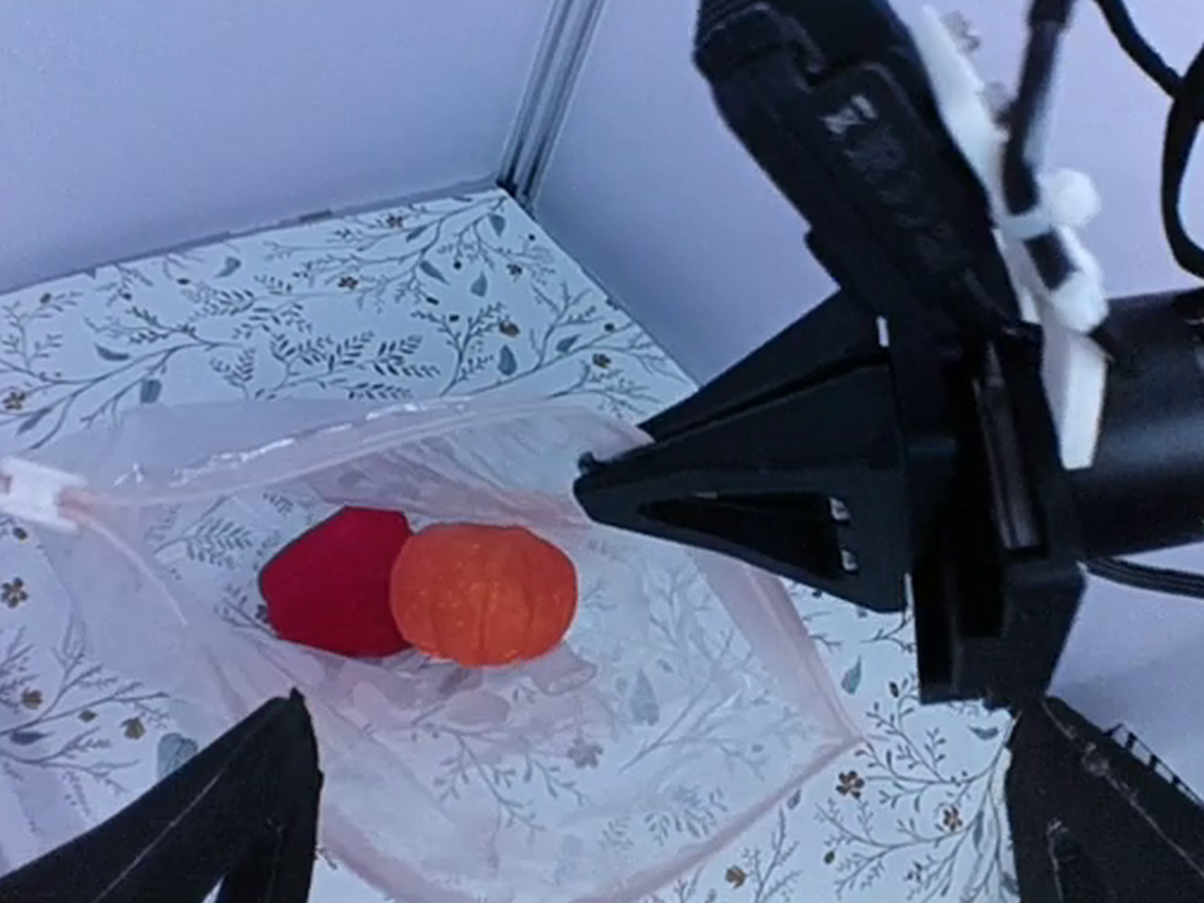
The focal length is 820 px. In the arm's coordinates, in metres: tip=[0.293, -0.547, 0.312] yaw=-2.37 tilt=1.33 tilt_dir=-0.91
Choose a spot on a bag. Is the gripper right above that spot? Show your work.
Bag: pixel (543, 789)
Where the gripper would land: below the picture
Offset right in the picture ≈ 0.069 m
Offset up in the picture ≈ 0.094 m
Picture right, in the arm's axes = (cos(yaw), sin(yaw)) = (cos(-2.37), sin(-2.37)) = (-0.717, -0.697)
Picture up, in the arm's axes = (-sin(yaw), cos(yaw)) = (0.697, -0.717)
Move = offset right · picture right + offset up · picture up = 0.069 · (-0.717, -0.697) + 0.094 · (0.697, -0.717) = (0.016, -0.115) m
New position = tip + move = (0.293, -0.547) + (0.016, -0.115) = (0.309, -0.662) m
Length of the move = √(0.016² + (-0.115)²) = 0.116 m
Lined up (within 0.02 m)? 0.116 ≥ 0.02, so no
